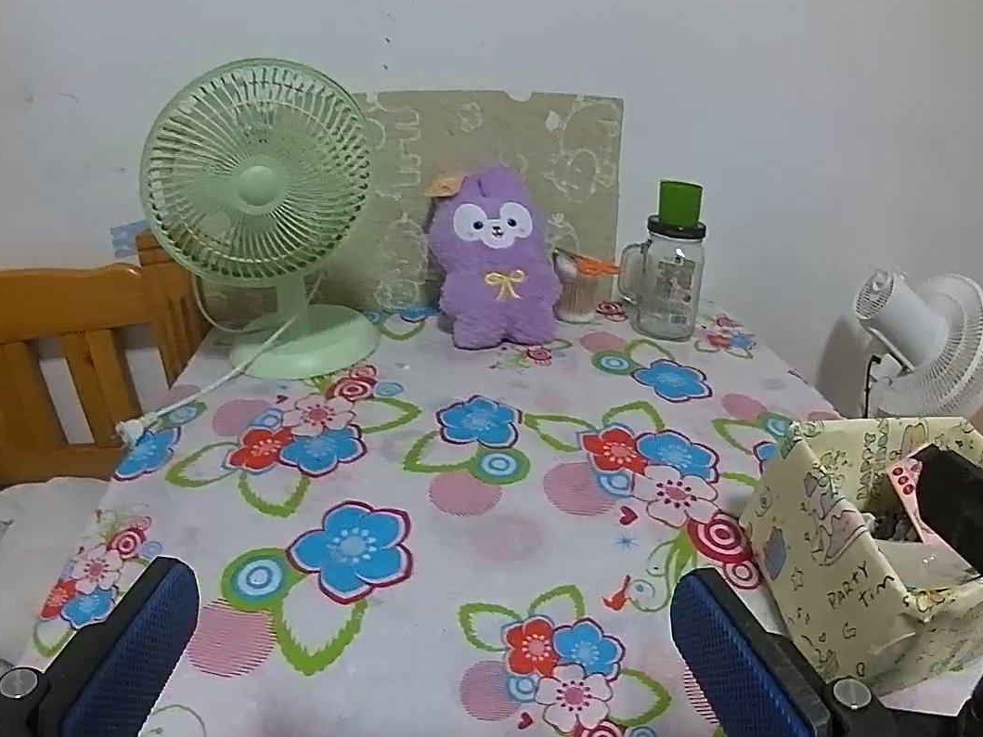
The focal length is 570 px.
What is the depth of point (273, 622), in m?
0.32
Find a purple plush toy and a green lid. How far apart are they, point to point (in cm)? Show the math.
Purple plush toy: pixel (499, 290), depth: about 61.0 cm
Green lid: pixel (680, 201), depth: about 57.4 cm
Gap across the image: about 23.2 cm
Depth gap = 61.0 - 57.4 = 3.6 cm
Straight-line distance = sqrt(gap across the image^2 + depth gap^2) = sqrt(23.2^2 + 3.6^2) = 23.5 cm
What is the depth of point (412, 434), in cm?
48.8
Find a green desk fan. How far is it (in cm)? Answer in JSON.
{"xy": [257, 163], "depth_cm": 43.7}
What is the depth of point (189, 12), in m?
0.53
